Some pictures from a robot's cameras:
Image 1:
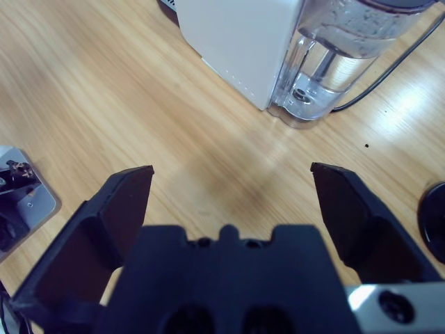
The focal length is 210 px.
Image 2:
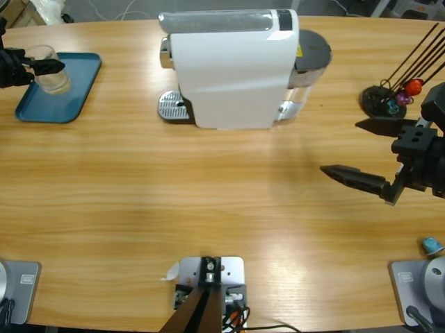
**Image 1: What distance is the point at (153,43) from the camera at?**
The distance between the lens and the point at (153,43) is 31 centimeters.

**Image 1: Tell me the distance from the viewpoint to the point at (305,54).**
The point at (305,54) sits 18 centimeters from the camera.

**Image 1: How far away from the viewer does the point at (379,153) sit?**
Measured from the camera, the point at (379,153) is 27 centimeters away.

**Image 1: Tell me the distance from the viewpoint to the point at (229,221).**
The point at (229,221) appears at a camera distance of 25 centimeters.

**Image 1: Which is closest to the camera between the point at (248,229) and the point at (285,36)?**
Of the point at (248,229) and the point at (285,36), nearest the camera position is the point at (285,36).

